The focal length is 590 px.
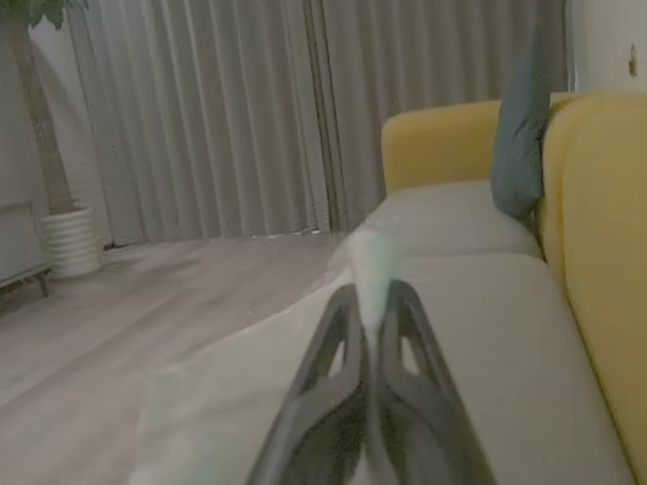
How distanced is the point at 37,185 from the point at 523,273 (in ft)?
9.913

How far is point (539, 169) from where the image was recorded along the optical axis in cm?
150.1

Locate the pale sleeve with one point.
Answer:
(196, 448)

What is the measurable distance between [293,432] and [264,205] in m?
3.809

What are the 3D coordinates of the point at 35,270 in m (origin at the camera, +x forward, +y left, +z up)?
(3.013, 1.412, -0.139)

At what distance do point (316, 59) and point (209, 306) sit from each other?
1786mm

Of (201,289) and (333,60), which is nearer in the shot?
(201,289)

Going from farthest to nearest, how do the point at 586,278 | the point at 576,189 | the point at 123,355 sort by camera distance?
1. the point at 123,355
2. the point at 576,189
3. the point at 586,278

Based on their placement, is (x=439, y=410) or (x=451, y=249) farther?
(x=451, y=249)

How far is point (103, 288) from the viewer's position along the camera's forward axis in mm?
3065

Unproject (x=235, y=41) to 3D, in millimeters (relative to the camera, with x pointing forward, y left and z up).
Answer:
(3678, 530, 1223)

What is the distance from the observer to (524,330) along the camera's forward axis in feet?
2.978

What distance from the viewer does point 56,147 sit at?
340.1cm

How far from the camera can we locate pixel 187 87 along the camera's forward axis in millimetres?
3826

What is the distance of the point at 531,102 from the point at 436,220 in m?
0.436

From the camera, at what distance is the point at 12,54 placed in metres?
3.331

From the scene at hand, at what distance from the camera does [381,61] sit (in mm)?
3495

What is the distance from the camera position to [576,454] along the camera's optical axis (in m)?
0.589
